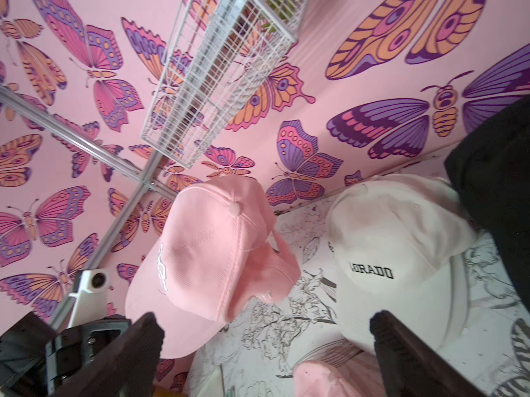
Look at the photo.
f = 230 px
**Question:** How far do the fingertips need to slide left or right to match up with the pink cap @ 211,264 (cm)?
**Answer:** 5.7 left

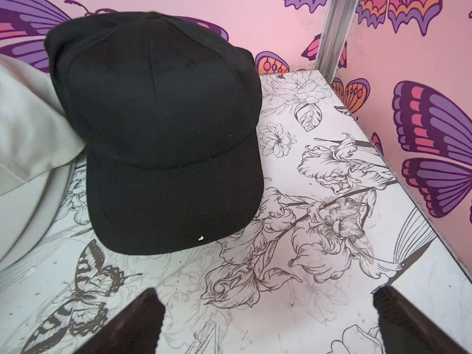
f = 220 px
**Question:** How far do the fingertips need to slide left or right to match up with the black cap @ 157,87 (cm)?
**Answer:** 9.1 left

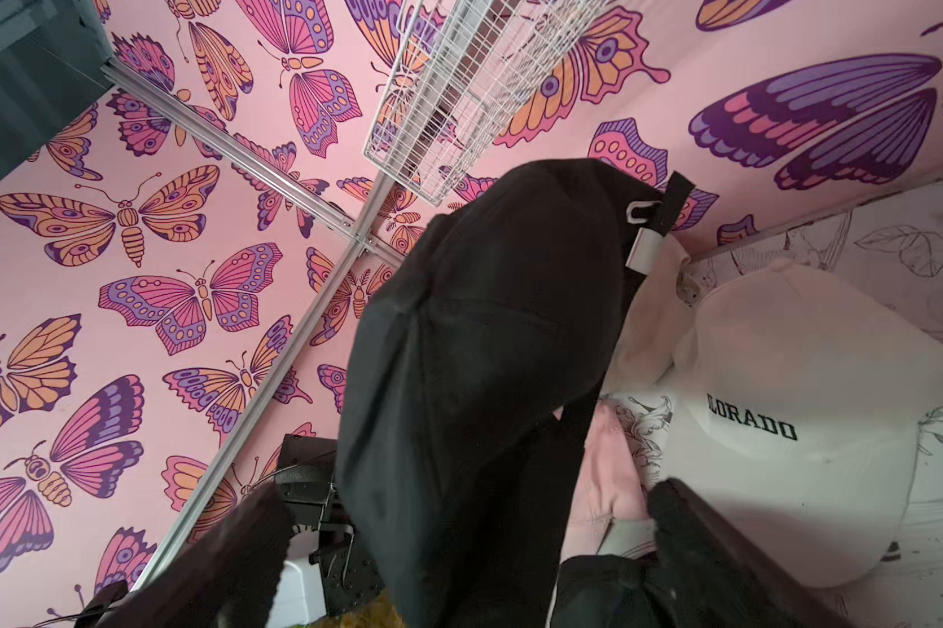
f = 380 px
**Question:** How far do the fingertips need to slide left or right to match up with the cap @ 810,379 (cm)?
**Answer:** 22.7 right

